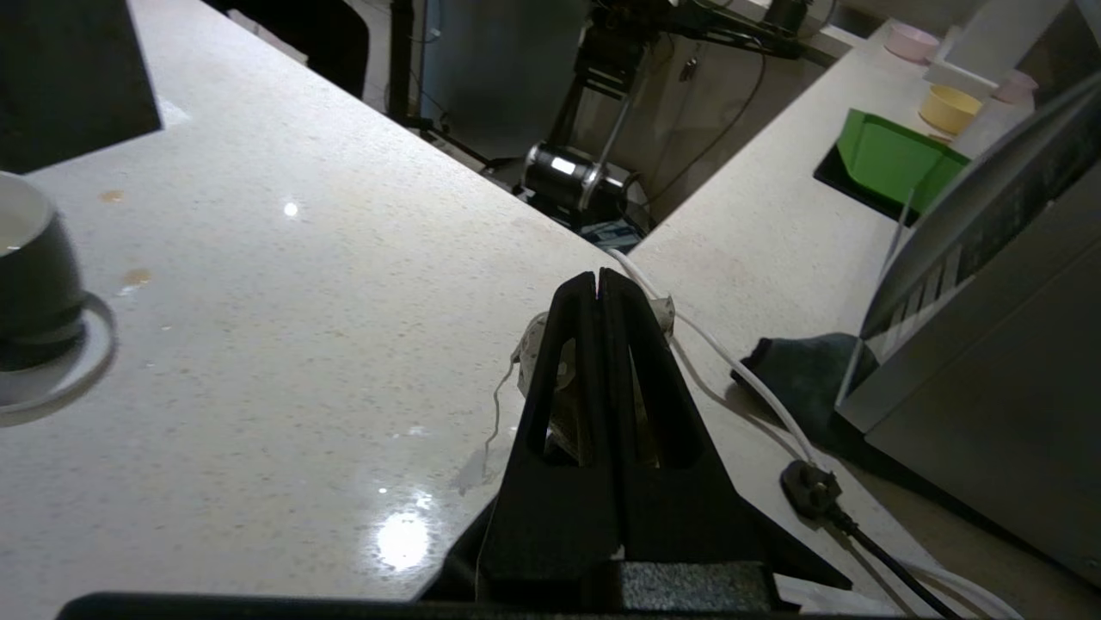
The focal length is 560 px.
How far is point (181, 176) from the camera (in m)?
0.501
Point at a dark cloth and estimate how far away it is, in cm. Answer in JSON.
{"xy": [319, 27], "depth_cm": 134.6}
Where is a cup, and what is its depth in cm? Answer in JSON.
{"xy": [39, 274], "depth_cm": 31.4}
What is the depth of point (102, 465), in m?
0.320
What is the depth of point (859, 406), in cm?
41.4
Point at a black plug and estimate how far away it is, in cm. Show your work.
Pixel: (812, 489)
Edge pixels: (799, 513), (819, 469)
Span in the image = √((819 - 799)² + (513 - 469)²) = 48 px
Physical span ≈ 3.4 cm
Depth = focal length · physical span / span in the image = 560 · 3.4 / 48 = 39.7 cm
